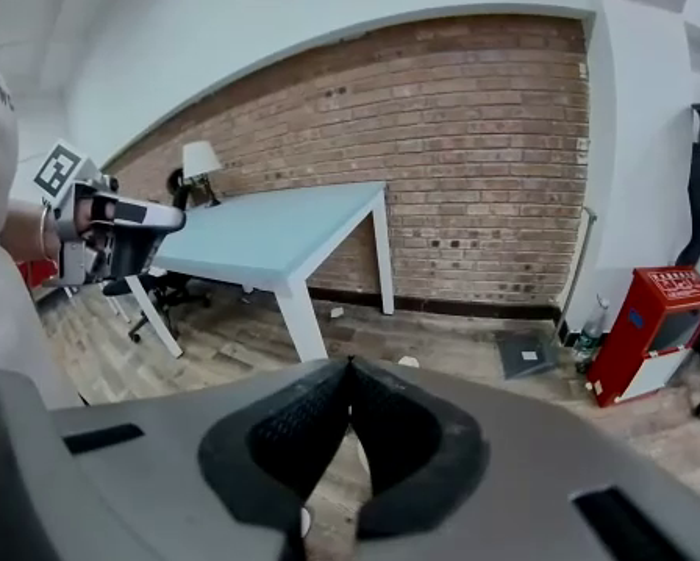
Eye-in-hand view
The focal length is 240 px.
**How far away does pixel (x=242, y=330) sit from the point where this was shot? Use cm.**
Around 144.4 cm.

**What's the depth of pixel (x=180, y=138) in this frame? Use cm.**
Around 132.8 cm.

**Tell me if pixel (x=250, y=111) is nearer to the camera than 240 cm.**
Yep.

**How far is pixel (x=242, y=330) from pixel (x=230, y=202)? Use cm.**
Around 79.3 cm.

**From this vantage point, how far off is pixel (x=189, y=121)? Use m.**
Around 1.224 m.

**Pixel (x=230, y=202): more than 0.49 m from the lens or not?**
Yep.

